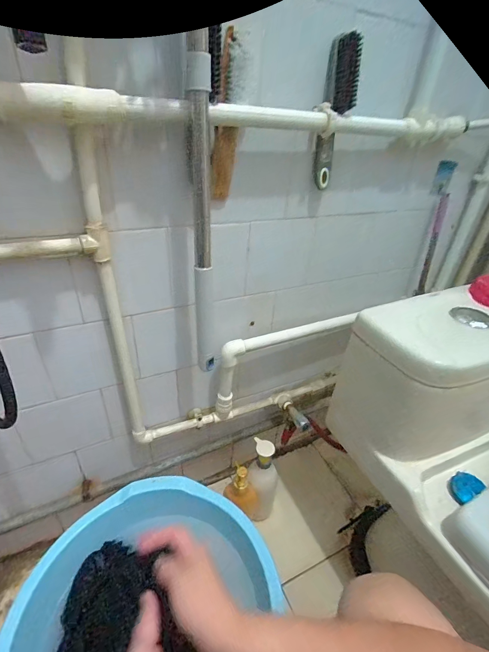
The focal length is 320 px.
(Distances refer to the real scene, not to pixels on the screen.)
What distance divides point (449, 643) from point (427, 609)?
0.066 metres

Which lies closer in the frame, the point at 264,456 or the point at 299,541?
the point at 264,456

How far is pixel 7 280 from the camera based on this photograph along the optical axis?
0.449m

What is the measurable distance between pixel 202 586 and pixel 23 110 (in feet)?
1.711

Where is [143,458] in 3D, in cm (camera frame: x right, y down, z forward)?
(-24.6, 32.4, 78.0)

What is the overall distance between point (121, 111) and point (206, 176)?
121mm

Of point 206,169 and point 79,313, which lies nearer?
point 206,169

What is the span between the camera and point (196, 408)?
0.772m

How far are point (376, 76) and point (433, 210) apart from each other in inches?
12.34

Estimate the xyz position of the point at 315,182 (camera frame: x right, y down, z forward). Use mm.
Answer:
(132, -267, 594)

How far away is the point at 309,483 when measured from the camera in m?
0.941

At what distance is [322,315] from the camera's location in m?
1.047

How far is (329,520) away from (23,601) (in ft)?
2.364

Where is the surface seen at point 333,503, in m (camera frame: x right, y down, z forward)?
(0.252, 0.503, 0.904)

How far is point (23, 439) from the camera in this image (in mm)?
601

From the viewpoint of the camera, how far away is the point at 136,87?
0.412 m

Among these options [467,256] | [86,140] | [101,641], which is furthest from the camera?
[467,256]

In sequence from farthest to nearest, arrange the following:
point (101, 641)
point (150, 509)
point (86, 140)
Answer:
point (150, 509) → point (101, 641) → point (86, 140)

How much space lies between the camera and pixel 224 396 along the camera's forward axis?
28.46 inches

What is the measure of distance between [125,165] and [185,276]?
194mm

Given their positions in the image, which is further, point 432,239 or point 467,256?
point 467,256

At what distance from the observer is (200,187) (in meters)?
0.445

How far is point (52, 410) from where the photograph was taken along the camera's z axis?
0.604 meters
